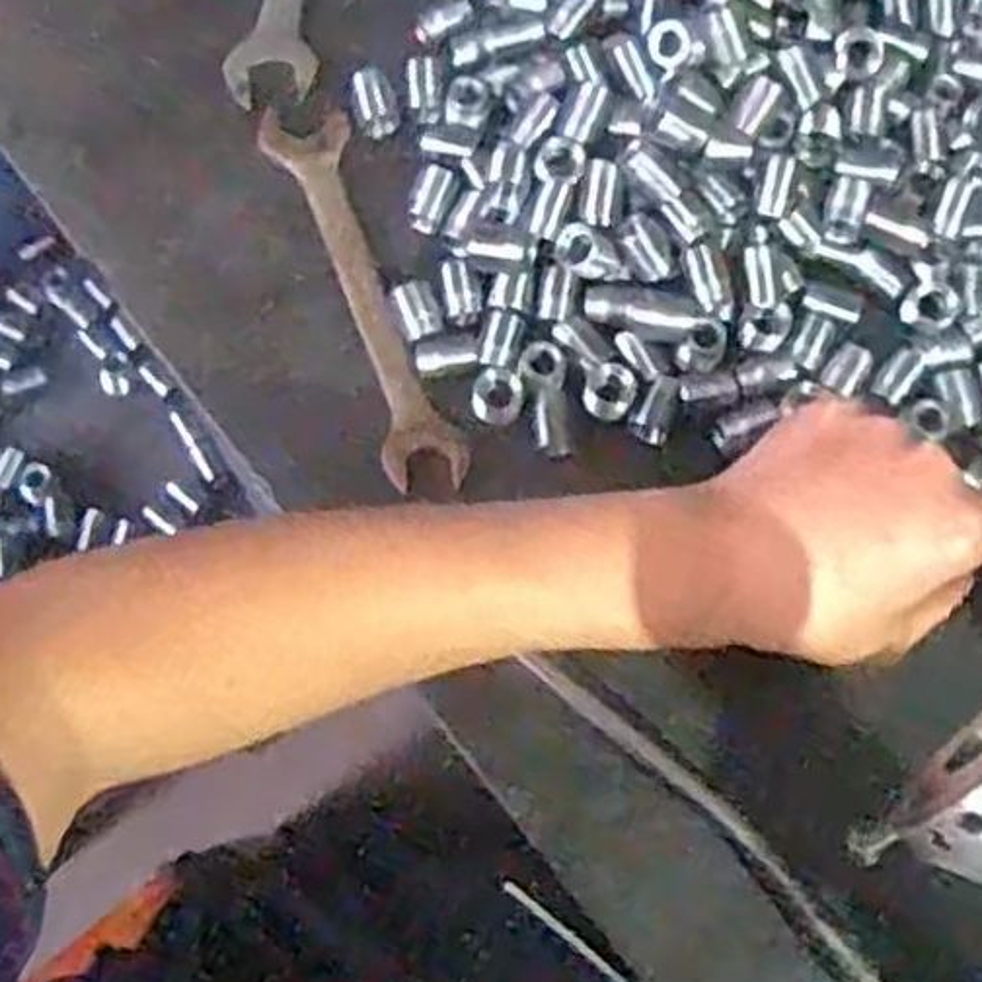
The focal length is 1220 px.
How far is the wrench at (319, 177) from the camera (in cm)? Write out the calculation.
Edges: (272, 105), (426, 500)
Actual size across the view ≈ 16.7 cm
Apparent size = √((426 − 272)² + (500 − 105)²) = 424 px
Depth = focal length × actual size / apparent size = 1220 × 16.7 / 424 = 48.1 cm
